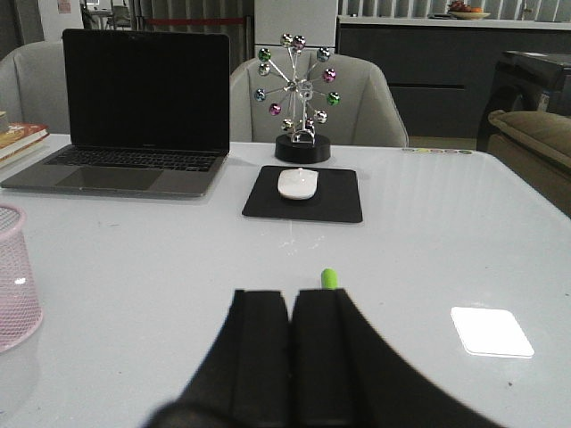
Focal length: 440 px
**Question:** Is the separation between the point at (x=475, y=287) and the camera under 100 centimeters?
**Answer:** yep

**Question:** What's the length of the vector from the point at (x=283, y=404) to the point at (x=219, y=205)? Give it in cm. A rough figure will do.
**Answer:** about 55 centimeters

**Question:** What's the camera's distance to the point at (x=330, y=203)? Give it in cm. A rough figure will do.
**Answer:** about 63 centimeters

